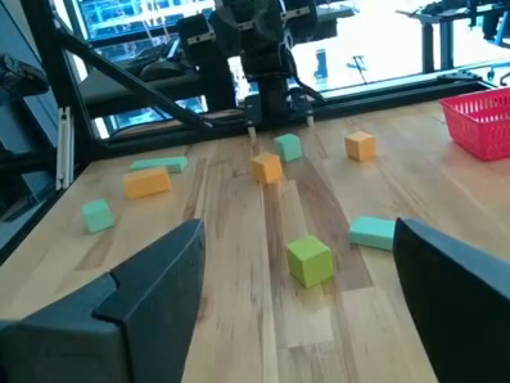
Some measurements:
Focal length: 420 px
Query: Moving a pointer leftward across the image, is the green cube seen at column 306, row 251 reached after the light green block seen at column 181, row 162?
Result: No
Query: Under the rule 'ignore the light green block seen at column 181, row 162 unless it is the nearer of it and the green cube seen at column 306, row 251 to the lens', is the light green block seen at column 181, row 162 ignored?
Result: Yes
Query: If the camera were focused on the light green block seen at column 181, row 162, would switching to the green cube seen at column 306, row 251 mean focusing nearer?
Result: Yes
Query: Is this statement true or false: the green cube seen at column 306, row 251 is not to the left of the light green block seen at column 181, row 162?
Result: True
